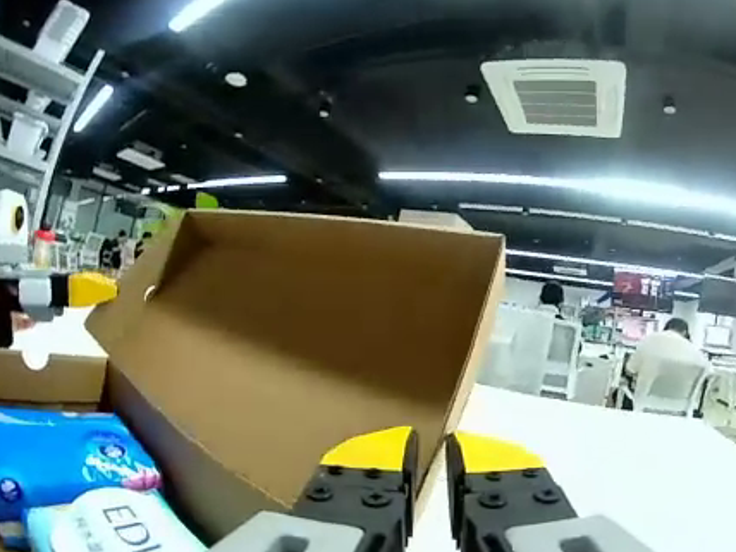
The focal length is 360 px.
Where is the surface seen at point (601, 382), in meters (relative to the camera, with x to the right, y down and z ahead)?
(1.753, 0.842, 2.268)

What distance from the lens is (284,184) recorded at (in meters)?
5.33

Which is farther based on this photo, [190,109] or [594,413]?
[190,109]

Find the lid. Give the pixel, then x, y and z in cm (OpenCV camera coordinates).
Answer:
[303,331], at (-4.4, 3.7, 24.3)

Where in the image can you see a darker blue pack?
[54, 460]

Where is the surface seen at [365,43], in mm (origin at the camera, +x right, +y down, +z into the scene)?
(-74, -1716, 2292)

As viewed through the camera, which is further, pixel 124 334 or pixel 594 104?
pixel 594 104

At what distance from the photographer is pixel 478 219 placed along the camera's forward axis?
5.09m

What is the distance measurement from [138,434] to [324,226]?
210 millimetres

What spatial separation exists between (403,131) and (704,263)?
4.88 m

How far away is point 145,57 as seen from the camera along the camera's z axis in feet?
8.57

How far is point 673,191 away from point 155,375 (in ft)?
13.90

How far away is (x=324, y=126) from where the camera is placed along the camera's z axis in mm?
3665

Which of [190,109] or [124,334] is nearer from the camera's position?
[124,334]

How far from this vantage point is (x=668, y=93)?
1662mm

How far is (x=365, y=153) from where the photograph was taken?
4.10m

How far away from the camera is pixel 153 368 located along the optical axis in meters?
0.25

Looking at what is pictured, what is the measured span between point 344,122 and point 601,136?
2.51m

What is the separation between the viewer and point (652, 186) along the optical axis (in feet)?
9.23
